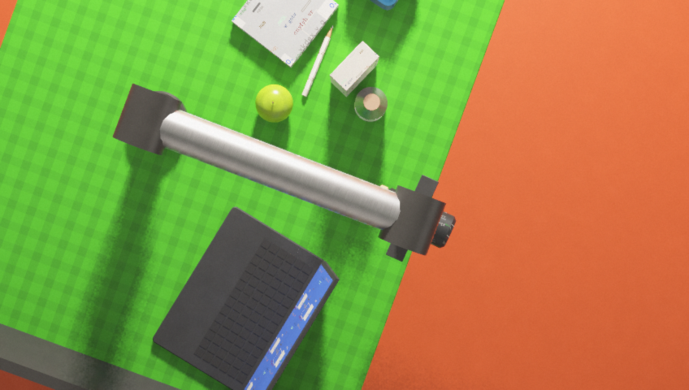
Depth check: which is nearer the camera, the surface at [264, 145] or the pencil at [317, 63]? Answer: surface at [264, 145]
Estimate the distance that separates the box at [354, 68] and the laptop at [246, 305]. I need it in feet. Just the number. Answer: 1.7
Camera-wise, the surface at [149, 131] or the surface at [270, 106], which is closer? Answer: surface at [149, 131]
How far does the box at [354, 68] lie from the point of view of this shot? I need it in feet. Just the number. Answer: 6.8
